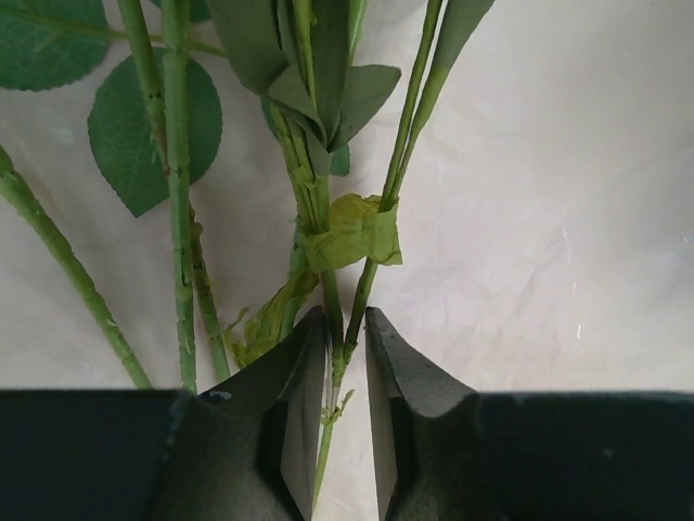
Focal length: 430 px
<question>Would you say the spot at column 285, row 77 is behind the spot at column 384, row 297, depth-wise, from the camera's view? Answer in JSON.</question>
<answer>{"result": false}</answer>
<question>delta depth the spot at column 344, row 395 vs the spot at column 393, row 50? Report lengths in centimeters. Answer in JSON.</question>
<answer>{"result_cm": 6.3}</answer>
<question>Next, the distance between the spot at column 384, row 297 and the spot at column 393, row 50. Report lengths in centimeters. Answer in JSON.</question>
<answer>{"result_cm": 8.3}</answer>
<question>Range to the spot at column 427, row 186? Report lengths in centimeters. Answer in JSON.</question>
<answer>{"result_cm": 14.0}</answer>
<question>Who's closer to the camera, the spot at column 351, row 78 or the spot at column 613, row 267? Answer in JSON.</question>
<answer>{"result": "spot at column 351, row 78"}</answer>
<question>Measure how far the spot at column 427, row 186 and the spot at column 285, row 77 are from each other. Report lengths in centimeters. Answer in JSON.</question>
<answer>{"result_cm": 6.3}</answer>
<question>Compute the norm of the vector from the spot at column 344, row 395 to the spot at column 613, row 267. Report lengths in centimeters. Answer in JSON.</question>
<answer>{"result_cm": 12.5}</answer>
